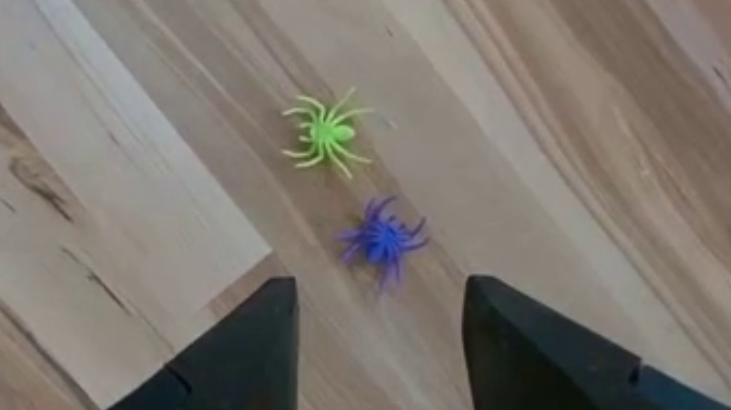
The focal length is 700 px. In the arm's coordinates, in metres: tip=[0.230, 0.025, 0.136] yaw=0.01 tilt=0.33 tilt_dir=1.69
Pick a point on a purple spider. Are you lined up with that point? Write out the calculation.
Purple spider: pixel (382, 238)
Where the gripper would land: (369, 223)
Error right in the picture ≈ 0.005 m
Error up in the picture ≈ -0.005 m
Picture right, in the arm's axes = (cos(yaw), sin(yaw)) = (cos(0.01), sin(0.01)) = (1.000, 0.010)
Picture up, in the arm's axes = (-sin(yaw), cos(yaw)) = (-0.010, 1.000)
Move = error right × picture right + error up × picture up = 0.005 × (1.000, 0.010) + (-0.005) × (-0.010, 1.000) = (0.005, -0.005) m
Goal = tip + move = (0.230, 0.025) + (0.005, -0.005) = (0.235, 0.020) m
Length of the move = √(0.005² + (-0.005)²) = 0.007 m
Lined up (within 0.02 m)? 0.007 < 0.02, so yes
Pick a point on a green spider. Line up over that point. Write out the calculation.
Green spider: pixel (328, 130)
Where the gripper would land: (369, 223)
Error right in the picture ≈ -0.015 m
Error up in the picture ≈ 0.034 m
Picture right, in the arm's axes = (cos(yaw), sin(yaw)) = (cos(0.01), sin(0.01)) = (1.000, 0.010)
Picture up, in the arm's axes = (-sin(yaw), cos(yaw)) = (-0.010, 1.000)
Move = error right × picture right + error up × picture up = -0.015 × (1.000, 0.010) + 0.034 × (-0.010, 1.000) = (-0.015, 0.034) m
Goal = tip + move = (0.230, 0.025) + (-0.015, 0.034) = (0.215, 0.059) m
Length of the move = √((-0.015)² + 0.034²) = 0.037 m
Lined up before moving (within 0.02 m)? 0.037 ≥ 0.02, so no
